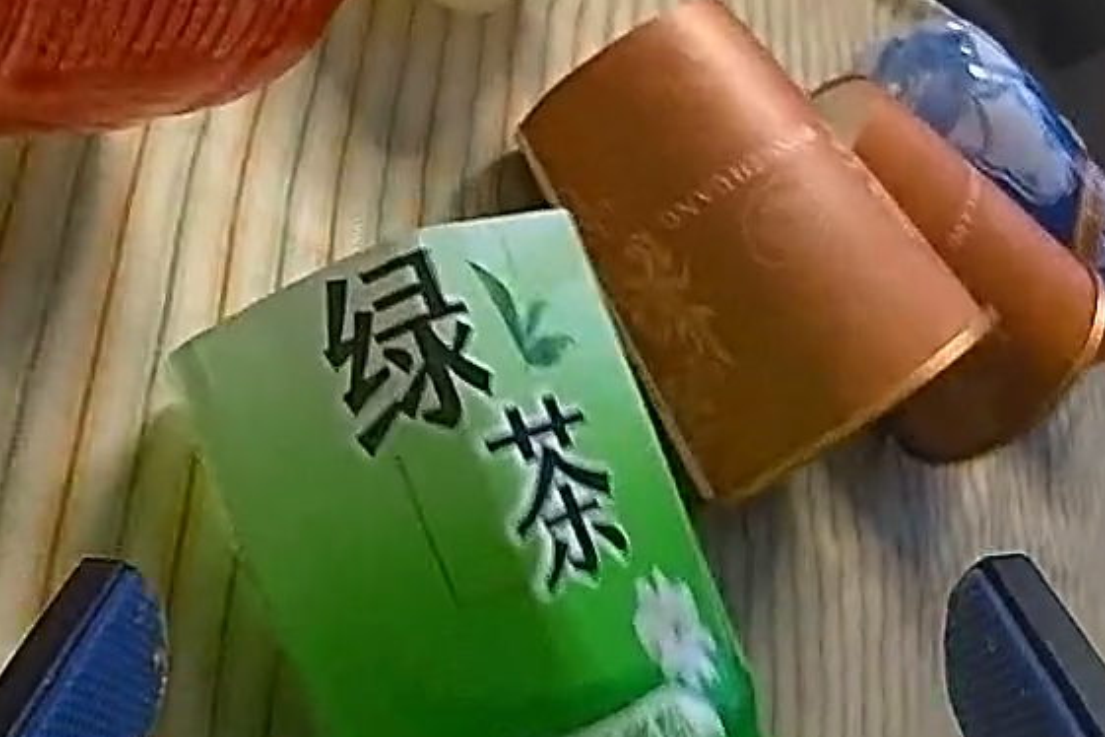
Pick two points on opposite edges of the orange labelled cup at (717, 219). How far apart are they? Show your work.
True size ~ 8.3 cm
Edge pixels: (603, 52), (859, 428)
Size in pixels = sqrt((859 - 603)**2 + (428 - 52)**2) = 455 px
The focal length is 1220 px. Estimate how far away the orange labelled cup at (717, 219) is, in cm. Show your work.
Distance from the camera = focal length * true size / size in pixels = 1220 * 8.3 / 455 = 22.3 cm
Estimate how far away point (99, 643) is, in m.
0.102
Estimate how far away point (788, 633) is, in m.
0.257
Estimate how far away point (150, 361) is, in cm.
17.1
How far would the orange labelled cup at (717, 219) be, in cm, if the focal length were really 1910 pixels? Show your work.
Distance from the camera = focal length * true size / size in pixels = 1910 * 8.3 / 455 = 34.8 cm
